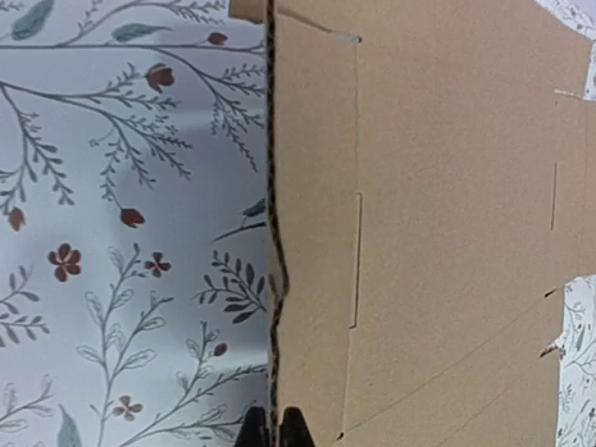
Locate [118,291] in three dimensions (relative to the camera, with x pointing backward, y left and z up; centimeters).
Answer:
(-19.7, 8.6, -3.4)

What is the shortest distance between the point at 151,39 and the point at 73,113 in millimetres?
58

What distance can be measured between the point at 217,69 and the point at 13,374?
19.1 centimetres

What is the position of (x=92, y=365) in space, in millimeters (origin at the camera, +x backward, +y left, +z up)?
(-188, 98, -70)

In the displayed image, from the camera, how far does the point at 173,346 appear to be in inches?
8.23

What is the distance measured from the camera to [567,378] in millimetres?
408

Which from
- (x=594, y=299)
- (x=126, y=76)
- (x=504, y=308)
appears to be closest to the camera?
(x=126, y=76)

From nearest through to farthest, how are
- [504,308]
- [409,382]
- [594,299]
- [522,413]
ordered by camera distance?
[409,382] → [504,308] → [522,413] → [594,299]

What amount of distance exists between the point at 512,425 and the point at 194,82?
0.366 meters

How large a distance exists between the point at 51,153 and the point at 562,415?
1.765 feet

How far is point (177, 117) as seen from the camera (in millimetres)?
215

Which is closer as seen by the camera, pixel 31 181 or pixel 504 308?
pixel 31 181

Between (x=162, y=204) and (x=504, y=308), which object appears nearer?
(x=162, y=204)

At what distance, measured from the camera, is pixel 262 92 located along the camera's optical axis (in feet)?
0.783

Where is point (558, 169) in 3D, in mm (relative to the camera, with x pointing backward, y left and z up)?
(-330, -225, 43)

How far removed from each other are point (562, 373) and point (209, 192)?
420 millimetres

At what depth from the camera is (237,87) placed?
0.232 m

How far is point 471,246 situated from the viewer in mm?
259

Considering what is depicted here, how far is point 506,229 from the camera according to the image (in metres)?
0.285

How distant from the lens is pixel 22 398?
0.170 meters

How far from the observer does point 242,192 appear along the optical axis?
23.1 centimetres

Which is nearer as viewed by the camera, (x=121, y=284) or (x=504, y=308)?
(x=121, y=284)

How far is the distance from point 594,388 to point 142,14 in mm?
621
